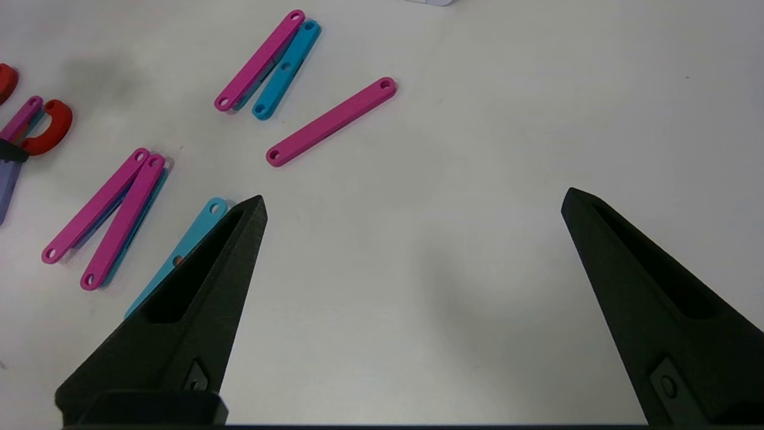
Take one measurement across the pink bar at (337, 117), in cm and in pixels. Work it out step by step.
Actual span ≈ 12.7 cm
Edges: (268, 161), (394, 82)
Apparent span = √((394 - 268)² + (161 - 82)²) = 149 px
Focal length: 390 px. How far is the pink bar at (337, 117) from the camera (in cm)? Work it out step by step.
Depth = focal length · actual span / apparent span = 390 · 12.7 / 149 = 33.2 cm
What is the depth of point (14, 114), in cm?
44.6
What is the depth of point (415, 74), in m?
0.341
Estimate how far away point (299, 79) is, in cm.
36.8
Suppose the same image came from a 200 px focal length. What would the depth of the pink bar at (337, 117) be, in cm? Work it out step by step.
Depth = focal length · actual span / apparent span = 200 · 12.7 / 149 = 17.0 cm
